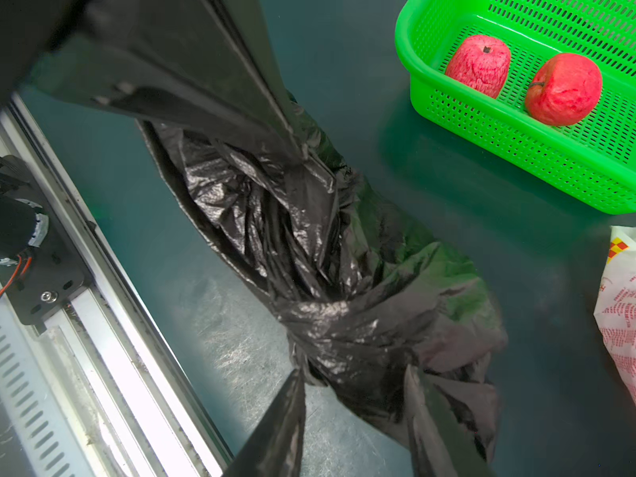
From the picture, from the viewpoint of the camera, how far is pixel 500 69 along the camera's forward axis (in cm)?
29.6

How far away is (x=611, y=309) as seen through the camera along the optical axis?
9.60 inches

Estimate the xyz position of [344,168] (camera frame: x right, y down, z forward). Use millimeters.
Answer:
(15, -36, 145)

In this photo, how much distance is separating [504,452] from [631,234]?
268 mm

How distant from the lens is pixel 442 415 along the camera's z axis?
0.070 metres

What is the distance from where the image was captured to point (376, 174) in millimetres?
345

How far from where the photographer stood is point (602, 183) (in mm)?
251

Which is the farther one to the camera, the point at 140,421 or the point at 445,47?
the point at 445,47

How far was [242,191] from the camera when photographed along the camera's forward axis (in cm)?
13.5

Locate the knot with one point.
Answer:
[333,322]

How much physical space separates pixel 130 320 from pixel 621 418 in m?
0.536

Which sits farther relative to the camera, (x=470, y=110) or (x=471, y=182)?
(x=471, y=182)

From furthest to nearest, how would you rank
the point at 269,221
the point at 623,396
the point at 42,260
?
the point at 42,260 > the point at 623,396 > the point at 269,221

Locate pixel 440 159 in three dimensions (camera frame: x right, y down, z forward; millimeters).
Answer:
(167, -99, 344)

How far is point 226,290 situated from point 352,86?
0.312m

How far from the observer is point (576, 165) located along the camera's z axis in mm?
251

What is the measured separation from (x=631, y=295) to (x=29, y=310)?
0.622m

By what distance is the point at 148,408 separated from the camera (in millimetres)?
294
